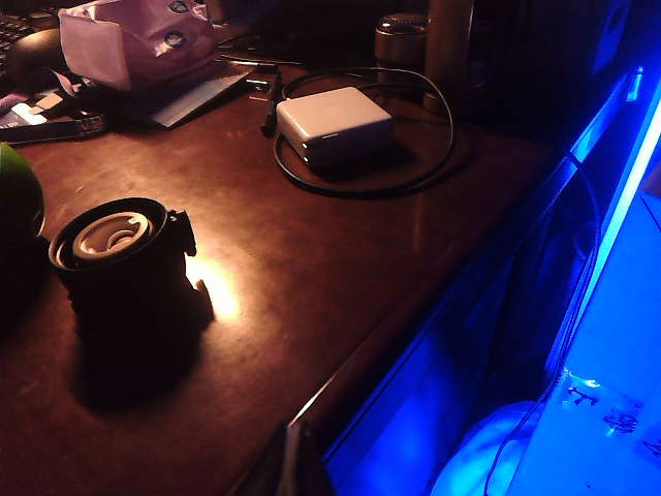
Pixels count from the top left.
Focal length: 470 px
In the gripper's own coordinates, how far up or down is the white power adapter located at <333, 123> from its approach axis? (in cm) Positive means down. 3.1
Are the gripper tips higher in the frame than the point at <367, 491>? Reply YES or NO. YES
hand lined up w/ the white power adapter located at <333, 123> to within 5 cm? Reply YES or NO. YES
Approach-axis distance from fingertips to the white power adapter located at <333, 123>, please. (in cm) 31.0
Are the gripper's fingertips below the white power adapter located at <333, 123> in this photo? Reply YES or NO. YES
